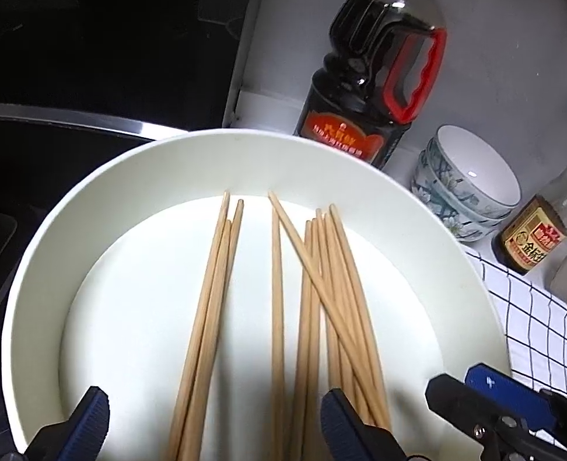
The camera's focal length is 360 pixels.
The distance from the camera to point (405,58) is 269 mm.
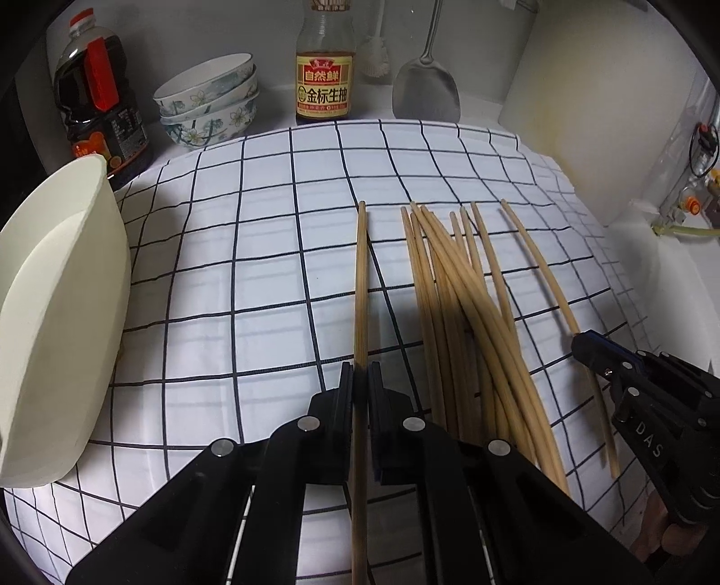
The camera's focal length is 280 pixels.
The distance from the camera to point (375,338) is 155 mm.
